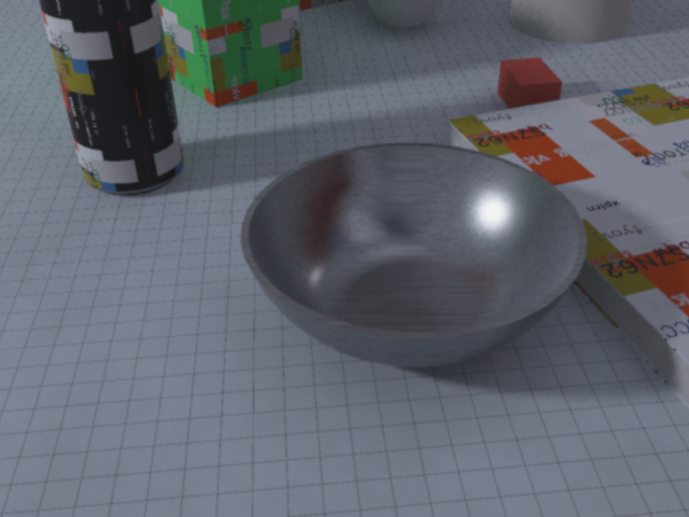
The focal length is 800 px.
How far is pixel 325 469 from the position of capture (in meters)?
0.269

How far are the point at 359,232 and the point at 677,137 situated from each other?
18.4 centimetres

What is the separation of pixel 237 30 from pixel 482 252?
0.224m

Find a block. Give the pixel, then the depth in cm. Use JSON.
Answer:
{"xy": [528, 82], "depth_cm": 46.4}

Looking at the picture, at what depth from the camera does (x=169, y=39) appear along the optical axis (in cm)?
51.0

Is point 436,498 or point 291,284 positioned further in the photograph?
point 291,284

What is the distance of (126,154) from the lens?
39.6 centimetres

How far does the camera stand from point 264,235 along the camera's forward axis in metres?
0.324

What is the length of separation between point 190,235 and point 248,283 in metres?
0.050

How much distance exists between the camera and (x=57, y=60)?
0.376 metres

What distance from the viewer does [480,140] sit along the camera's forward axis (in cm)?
41.7

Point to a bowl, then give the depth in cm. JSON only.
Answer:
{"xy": [412, 251], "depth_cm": 36.0}

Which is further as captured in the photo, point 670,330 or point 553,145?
point 553,145

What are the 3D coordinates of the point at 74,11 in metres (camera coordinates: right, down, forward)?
(-0.119, -0.109, 0.353)

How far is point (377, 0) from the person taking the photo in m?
0.574

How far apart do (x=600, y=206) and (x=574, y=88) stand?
6.67 inches

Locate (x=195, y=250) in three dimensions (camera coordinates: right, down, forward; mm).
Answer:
(-69, -4, 373)

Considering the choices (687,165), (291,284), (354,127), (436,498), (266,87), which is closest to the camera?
(436,498)

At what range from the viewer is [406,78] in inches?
20.71
